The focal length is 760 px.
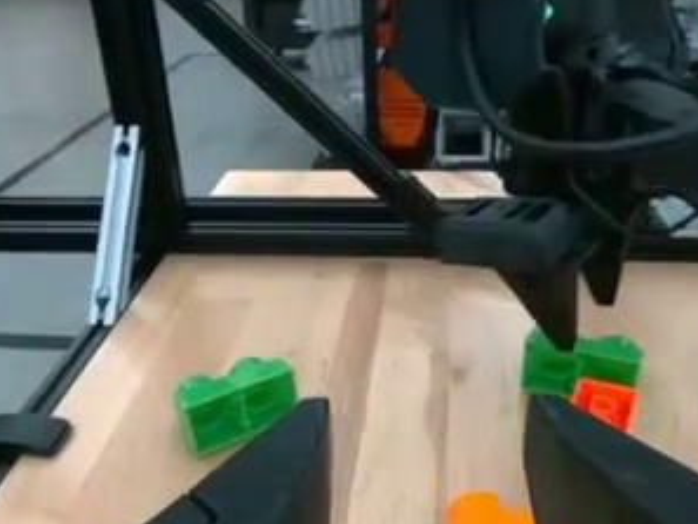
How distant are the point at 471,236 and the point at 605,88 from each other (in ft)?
0.300

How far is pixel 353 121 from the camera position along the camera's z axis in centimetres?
276.0

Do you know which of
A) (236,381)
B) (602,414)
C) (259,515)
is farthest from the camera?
(236,381)

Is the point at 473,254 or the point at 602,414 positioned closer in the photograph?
the point at 473,254

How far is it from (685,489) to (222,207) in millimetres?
607

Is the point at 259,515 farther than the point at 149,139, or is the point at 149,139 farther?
the point at 149,139

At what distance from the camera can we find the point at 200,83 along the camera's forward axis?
408.1 centimetres

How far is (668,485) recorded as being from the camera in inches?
2.90

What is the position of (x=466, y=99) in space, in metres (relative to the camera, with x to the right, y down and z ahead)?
(0.045, -0.062, 0.294)

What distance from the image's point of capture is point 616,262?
1.404ft

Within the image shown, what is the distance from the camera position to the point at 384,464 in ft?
1.285

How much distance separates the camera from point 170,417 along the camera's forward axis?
433 millimetres

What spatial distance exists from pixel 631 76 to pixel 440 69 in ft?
0.366

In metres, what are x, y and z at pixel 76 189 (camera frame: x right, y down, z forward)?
(-1.057, -0.280, 2.958)

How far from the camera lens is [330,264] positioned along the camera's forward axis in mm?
595

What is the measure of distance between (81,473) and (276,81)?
0.298 metres

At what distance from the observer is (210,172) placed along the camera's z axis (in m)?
2.950

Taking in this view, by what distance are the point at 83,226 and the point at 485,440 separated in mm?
396

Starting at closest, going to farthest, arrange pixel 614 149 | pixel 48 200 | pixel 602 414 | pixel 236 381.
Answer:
pixel 614 149, pixel 602 414, pixel 236 381, pixel 48 200

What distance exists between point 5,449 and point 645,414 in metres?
0.352

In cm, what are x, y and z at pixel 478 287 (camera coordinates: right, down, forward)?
(9.4, 1.9, 55.2)

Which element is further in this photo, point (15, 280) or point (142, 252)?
point (15, 280)

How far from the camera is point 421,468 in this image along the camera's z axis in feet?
1.269
